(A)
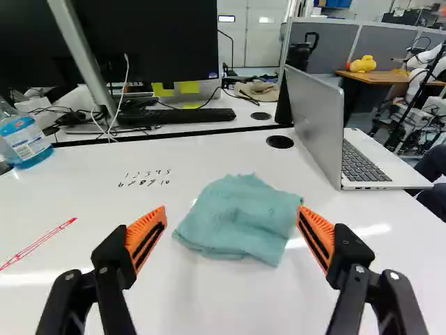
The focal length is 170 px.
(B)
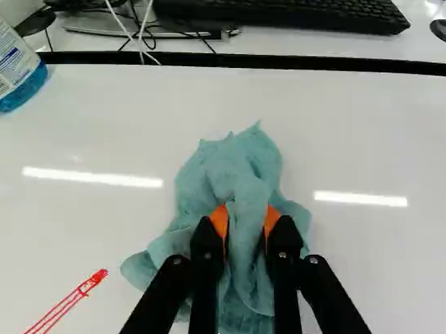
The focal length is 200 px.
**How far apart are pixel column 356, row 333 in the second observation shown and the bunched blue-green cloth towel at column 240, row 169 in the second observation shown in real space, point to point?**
That's roughly 133 millimeters.

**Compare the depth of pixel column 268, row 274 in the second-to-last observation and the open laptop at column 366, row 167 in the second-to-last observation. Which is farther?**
The open laptop at column 366, row 167 in the second-to-last observation is further.

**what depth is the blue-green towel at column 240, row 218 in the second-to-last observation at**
Approximately 269 millimeters.

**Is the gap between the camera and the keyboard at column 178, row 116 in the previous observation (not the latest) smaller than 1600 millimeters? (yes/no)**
Yes

